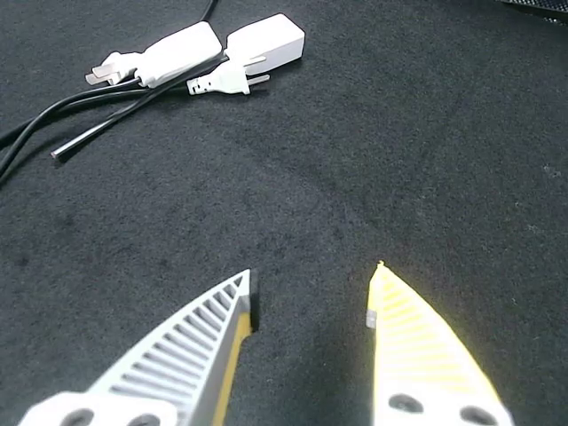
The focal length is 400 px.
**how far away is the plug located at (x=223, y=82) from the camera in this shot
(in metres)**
0.255 metres

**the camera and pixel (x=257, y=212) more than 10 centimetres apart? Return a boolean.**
true

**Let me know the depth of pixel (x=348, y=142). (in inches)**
9.8 inches

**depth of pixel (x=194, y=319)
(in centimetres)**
10.5 centimetres

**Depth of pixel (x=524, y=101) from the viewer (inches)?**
11.3 inches

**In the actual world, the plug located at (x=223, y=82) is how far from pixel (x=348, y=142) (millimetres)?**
87 millimetres

